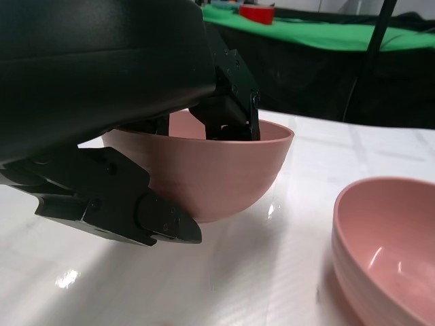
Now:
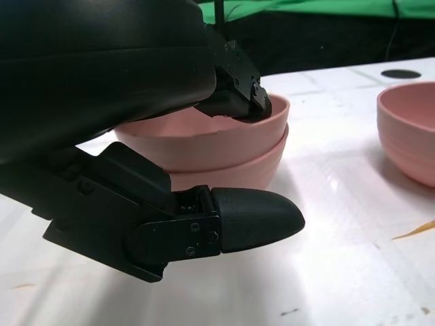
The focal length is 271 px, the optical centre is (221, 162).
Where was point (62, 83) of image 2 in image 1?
on the gripper
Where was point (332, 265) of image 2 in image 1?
out of view
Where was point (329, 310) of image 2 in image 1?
out of view
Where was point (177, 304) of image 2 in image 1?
out of view
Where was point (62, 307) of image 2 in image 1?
out of view
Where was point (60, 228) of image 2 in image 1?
on the gripper
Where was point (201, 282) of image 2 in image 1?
out of view
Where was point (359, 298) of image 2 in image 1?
out of view
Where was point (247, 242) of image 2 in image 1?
on the gripper
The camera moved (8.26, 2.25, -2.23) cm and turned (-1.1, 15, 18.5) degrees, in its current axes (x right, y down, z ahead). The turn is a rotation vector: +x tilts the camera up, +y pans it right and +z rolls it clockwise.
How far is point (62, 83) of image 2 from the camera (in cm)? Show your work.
In image 1: it moves with the camera, so can't triangulate
Estimated depth ≈ 5.5 cm
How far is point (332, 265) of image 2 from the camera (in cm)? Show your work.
In image 1: out of view, so can't triangulate
Estimated depth ≈ 15.8 cm
